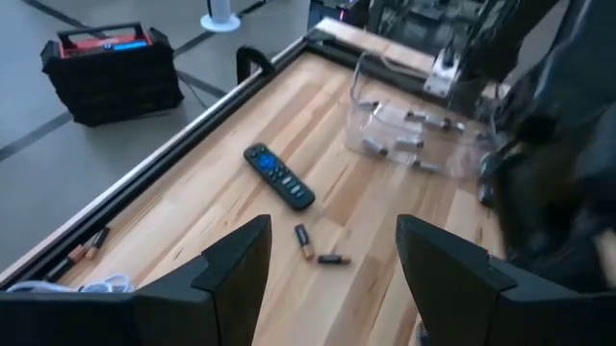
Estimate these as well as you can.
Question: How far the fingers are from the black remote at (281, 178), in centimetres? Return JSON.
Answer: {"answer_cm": 36.7}

